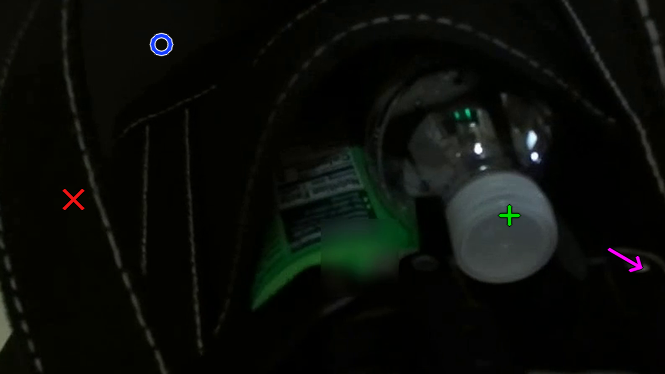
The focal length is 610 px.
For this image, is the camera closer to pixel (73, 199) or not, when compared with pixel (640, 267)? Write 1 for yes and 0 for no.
0
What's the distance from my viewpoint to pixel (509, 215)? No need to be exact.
14 cm
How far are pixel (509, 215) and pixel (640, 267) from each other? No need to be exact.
3 cm
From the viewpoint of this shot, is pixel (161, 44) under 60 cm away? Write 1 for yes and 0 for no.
1
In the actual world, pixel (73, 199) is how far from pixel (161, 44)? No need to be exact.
23 cm
